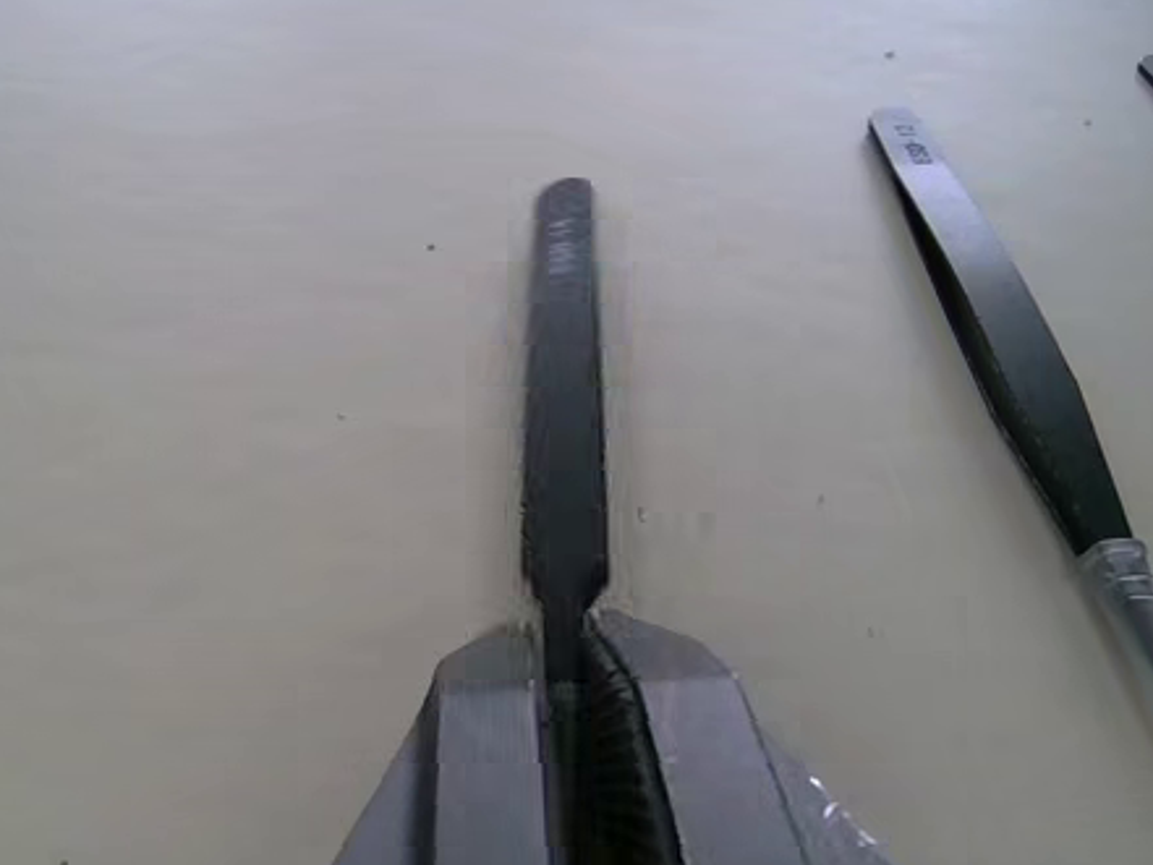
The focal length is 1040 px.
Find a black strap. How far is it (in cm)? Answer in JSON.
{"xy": [1020, 369], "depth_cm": 13.2}
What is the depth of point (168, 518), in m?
0.12
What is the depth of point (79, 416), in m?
0.13
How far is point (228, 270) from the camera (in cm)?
14.6
